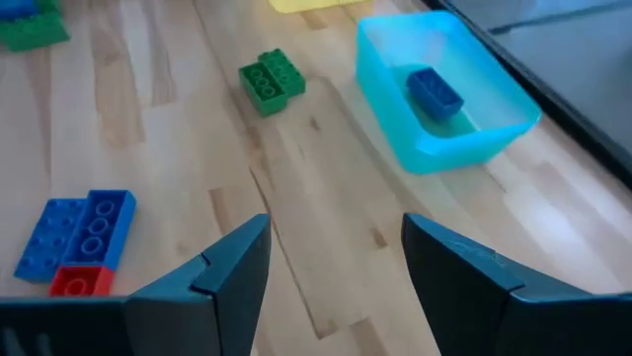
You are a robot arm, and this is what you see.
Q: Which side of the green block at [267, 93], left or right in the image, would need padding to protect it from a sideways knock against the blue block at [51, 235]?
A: left
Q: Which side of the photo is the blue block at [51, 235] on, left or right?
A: left
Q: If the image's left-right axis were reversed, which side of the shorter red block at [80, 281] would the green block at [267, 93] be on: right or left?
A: left
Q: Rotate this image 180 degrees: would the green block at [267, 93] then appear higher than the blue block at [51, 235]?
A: no
